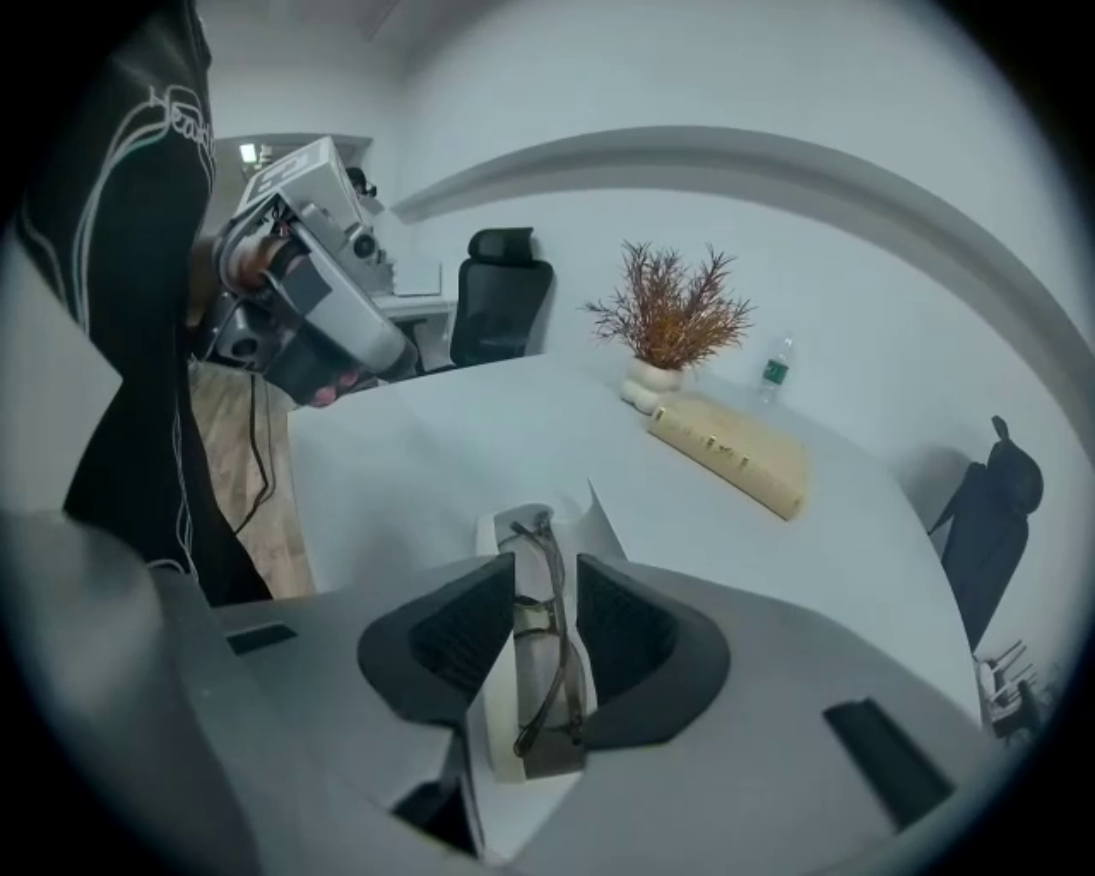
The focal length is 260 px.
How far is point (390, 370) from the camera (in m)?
0.115
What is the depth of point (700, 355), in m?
0.342
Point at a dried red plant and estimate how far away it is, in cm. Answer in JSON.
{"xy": [674, 317], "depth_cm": 32.0}
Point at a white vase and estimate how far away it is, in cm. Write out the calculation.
Position in the image: (644, 384)
Endpoints: (639, 411), (658, 368)
Apparent span = √((658 - 639)² + (411 - 368)²) = 47 px
Physical span ≈ 7.6 cm
Depth = focal length × physical span / apparent span = 260 × 7.6 / 47 = 42.0 cm
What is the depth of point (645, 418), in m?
0.413
